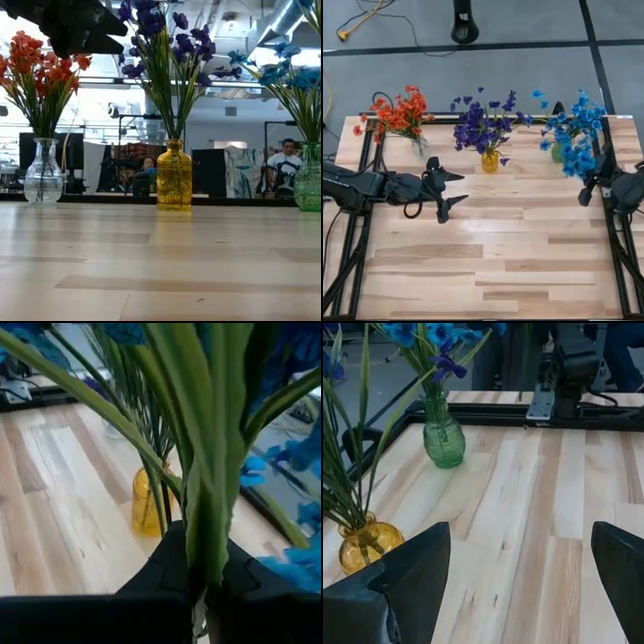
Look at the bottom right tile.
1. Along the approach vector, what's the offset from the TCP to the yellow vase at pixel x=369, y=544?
Approximately 5.6 inches
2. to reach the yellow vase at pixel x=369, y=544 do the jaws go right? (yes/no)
No
